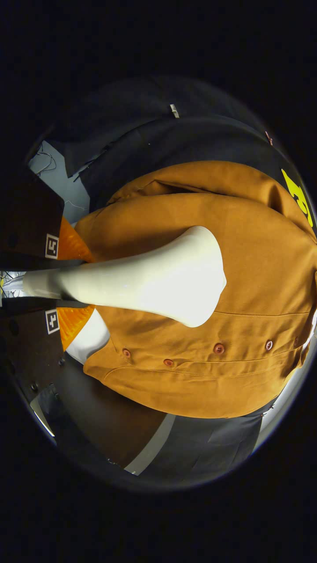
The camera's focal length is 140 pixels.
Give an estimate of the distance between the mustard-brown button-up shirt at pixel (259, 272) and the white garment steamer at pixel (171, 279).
0.123 meters.
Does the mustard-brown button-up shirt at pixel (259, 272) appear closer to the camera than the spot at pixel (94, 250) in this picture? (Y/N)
Y.
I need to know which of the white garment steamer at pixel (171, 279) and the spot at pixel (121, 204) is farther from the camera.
The spot at pixel (121, 204).
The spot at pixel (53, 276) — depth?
0.102 meters.
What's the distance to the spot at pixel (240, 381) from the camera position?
0.142 meters.
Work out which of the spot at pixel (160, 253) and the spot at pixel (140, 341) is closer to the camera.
The spot at pixel (160, 253).
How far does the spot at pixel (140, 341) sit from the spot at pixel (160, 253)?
0.139 meters.
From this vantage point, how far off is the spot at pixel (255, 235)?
0.110 meters.
